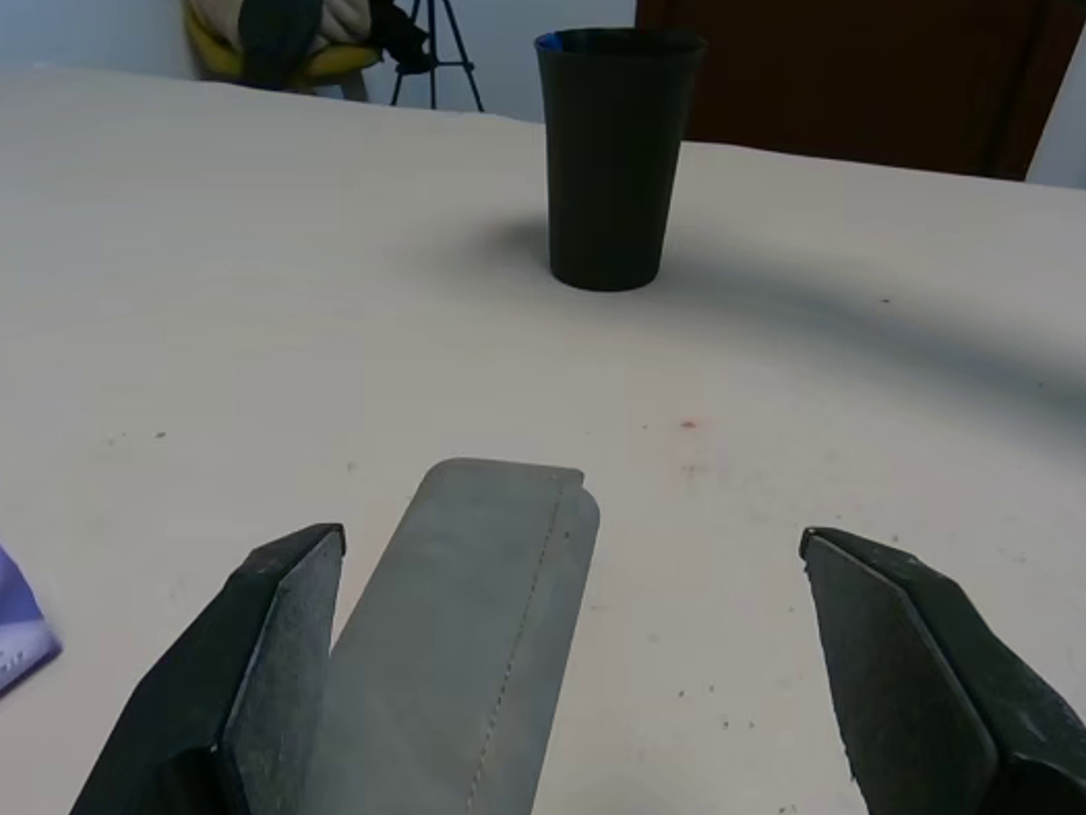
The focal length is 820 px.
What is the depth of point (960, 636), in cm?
8.5
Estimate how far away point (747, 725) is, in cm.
21.2
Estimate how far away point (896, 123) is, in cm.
179.2
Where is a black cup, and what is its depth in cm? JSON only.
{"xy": [617, 83], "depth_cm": 36.0}
